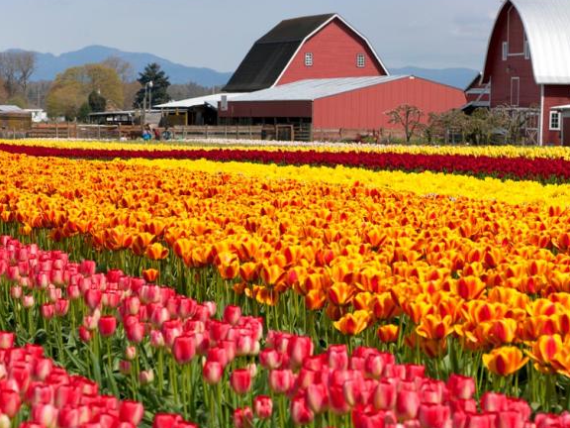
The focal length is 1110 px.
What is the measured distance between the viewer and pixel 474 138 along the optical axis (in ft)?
158

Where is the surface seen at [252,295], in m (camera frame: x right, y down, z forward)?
(-0.16, 0.41, 5.56)

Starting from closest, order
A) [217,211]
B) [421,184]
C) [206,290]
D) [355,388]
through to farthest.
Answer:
1. [355,388]
2. [206,290]
3. [217,211]
4. [421,184]

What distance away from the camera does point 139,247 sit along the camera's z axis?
23.3 feet

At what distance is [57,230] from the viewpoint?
8.30m

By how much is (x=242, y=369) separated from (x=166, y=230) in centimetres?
351

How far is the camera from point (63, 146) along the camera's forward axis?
3477 centimetres

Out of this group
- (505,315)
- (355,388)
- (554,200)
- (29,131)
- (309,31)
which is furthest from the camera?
(309,31)

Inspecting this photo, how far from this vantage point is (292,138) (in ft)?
180

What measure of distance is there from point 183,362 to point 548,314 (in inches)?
54.1

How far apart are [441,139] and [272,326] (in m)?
41.6

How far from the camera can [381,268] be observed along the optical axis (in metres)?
5.36

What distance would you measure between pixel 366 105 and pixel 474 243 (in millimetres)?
53252

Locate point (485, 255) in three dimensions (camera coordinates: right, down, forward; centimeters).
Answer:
(111, 23, 613)

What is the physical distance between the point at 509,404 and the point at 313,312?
2663 millimetres

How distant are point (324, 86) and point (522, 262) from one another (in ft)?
200

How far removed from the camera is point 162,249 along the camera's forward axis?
6.84 meters

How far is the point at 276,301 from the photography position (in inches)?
217

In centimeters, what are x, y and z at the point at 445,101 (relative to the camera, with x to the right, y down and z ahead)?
(875, -612, 6026)

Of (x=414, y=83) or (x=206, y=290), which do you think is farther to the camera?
(x=414, y=83)

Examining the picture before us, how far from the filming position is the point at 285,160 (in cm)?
2294

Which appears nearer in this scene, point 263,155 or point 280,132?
point 263,155

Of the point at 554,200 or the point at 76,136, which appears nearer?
the point at 554,200
